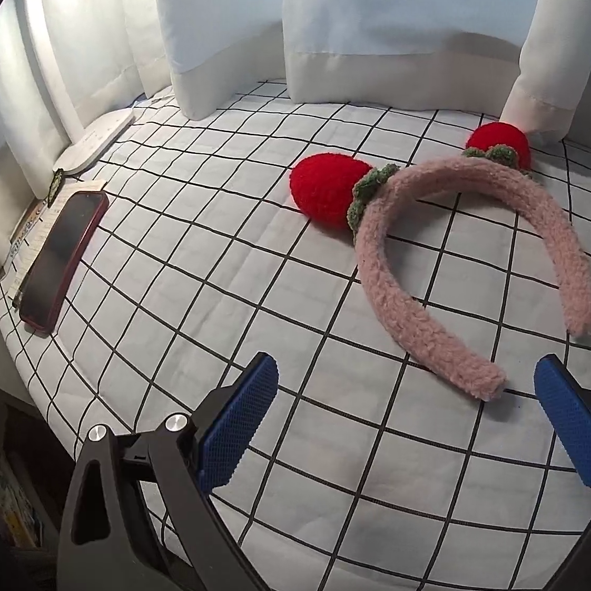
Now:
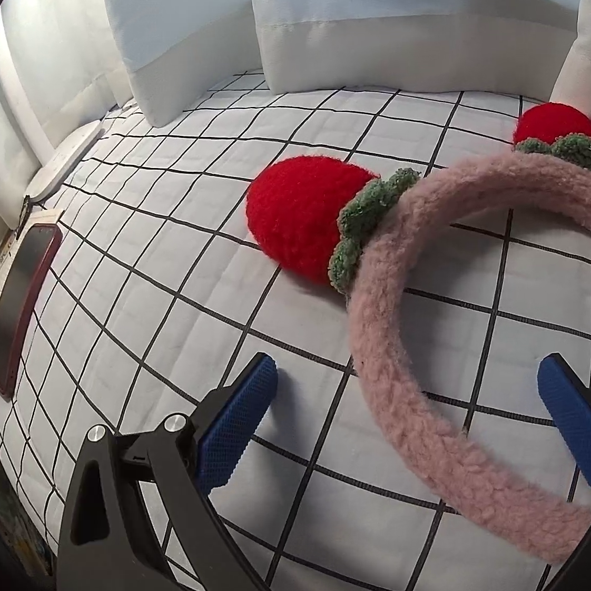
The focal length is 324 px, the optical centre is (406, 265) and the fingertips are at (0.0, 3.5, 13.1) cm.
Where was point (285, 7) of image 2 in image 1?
[310, 40]
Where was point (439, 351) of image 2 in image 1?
[407, 269]
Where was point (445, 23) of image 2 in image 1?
[427, 60]
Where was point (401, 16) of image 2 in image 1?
[395, 55]
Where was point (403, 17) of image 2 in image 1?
[397, 55]
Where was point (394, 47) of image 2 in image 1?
[389, 76]
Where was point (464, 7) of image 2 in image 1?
[442, 46]
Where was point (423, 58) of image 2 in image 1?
[410, 85]
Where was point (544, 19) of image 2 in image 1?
[501, 56]
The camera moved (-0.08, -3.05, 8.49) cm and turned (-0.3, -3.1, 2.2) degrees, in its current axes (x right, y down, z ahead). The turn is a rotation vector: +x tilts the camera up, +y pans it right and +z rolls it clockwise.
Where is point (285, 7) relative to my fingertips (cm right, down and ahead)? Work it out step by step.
In image 1: (310, 40)
Lens distortion: too large to triangulate
Depth ≈ 15.9 cm
Right of the camera ≈ -8.4 cm
Down from the camera ≈ -17.9 cm
Offset = (right, down, depth) - fingertips = (-8.4, -17.9, 15.9) - (0.0, 3.5, 13.1) = (-8.4, -21.4, 2.8) cm
Is that point where the fingertips would close? no
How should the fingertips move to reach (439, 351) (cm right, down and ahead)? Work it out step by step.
In image 1: (407, 269)
Lens distortion: small
Corrected for the turn = (407, 269) rotated by (0.3, 3.1, -2.2) degrees = (425, 267)
Parallax in y = 267 - 351 = -84 px
Pixels from centre = 267 - 265 = 2 px
Depth = (focal length * move down - pixels from centre * move ahead) / parallax = (324 * (-3.05) - 2 * 8.49) / (-84) = (-988.2 - 16.98) / (-84) = -1005.18 / (-84) = 12.0 cm
Right of the camera = (x - centre x) * depth / focal length = (439 - 406) * 12.0 / 324 = 1.2 cm
Down from the camera = (y - centre y) * depth / focal length = (351 - 265) * 12.0 / 324 = 3.2 cm
Offset = (right, down, depth) - fingertips = (1.2, 3.2, 12.0) - (0.0, 3.5, 13.1) = (1.2, -0.3, -1.1) cm
Is that point where the fingertips would close? yes
